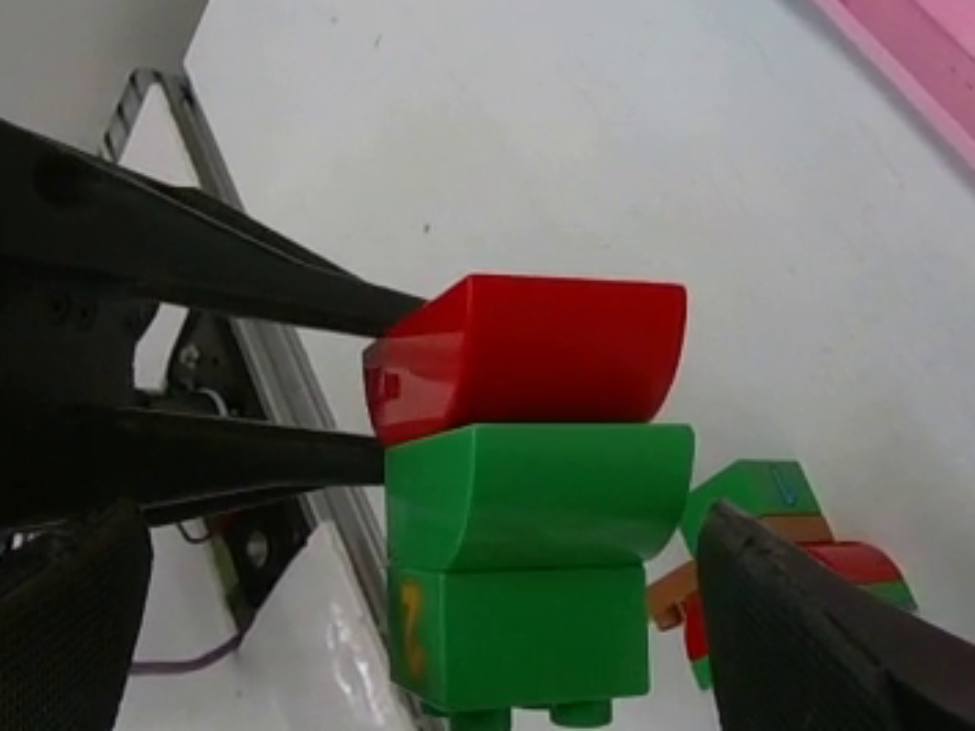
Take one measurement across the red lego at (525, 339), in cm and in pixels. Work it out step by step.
Real span ≈ 2.0 cm
Endpoints: (519, 276), (533, 421)
Span in the image = √((533 - 519)² + (421 - 276)²) = 146 px
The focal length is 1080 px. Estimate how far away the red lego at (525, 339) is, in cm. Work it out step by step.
Distance = focal length × real span / span in the image = 1080 × 2.0 / 146 = 14.8 cm
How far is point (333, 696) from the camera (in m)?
0.555
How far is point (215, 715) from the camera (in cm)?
65.8
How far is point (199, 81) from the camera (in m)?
0.735
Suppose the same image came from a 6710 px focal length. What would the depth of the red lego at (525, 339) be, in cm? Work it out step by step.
Distance = focal length × real span / span in the image = 6710 × 2.0 / 146 = 91.9 cm
